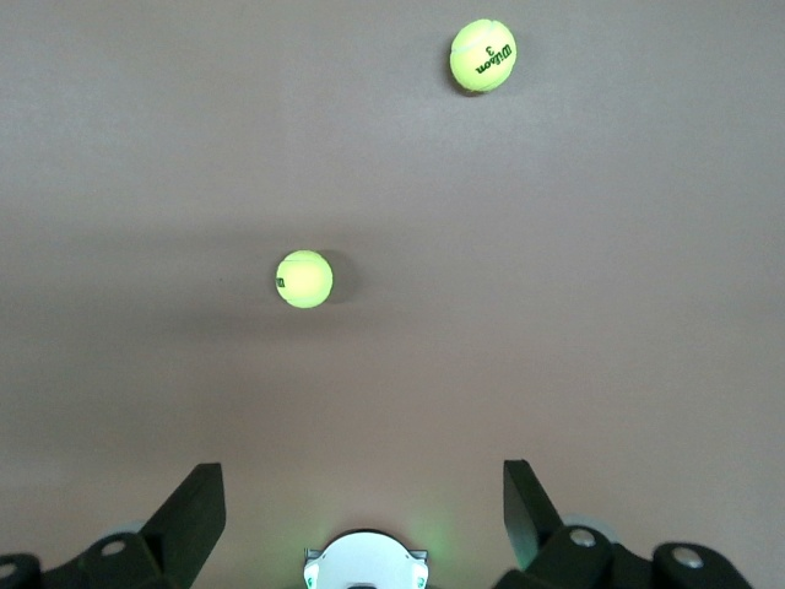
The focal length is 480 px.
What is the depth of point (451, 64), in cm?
50.5
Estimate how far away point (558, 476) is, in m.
0.68
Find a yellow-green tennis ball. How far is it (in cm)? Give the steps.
Position in the image: (483, 52)
Edge pixels: (450, 55), (515, 55)
Span in pixels = 515 - 450 = 65 px
True span ≈ 6.6 cm
Distance = focal length × true span / span in pixels = 480 × 6.6 / 65 = 48.7 cm
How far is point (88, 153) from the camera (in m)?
0.56
